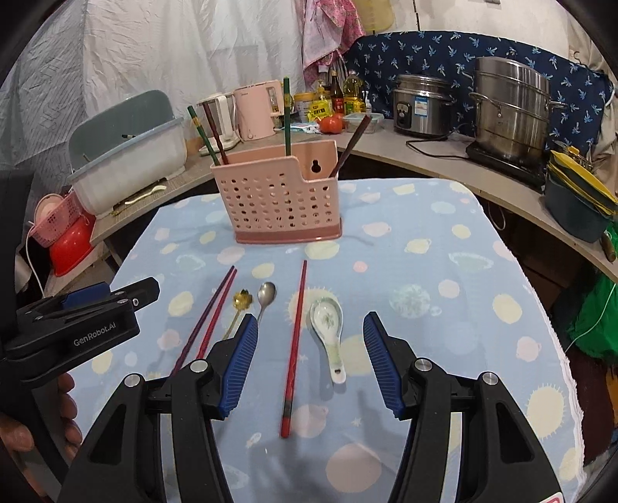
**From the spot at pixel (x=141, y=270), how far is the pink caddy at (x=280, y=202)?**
~31.0 cm

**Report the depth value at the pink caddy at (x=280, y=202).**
~34.6 cm

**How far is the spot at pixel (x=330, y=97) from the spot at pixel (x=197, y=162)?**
~65.4 cm

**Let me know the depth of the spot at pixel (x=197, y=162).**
~72.5 cm

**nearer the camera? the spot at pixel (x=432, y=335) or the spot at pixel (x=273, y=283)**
the spot at pixel (x=432, y=335)

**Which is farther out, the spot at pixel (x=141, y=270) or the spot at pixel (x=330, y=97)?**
the spot at pixel (x=330, y=97)

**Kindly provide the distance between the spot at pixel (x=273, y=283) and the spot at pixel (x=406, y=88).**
~87.0 cm

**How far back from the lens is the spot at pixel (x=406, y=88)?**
~68.2 cm

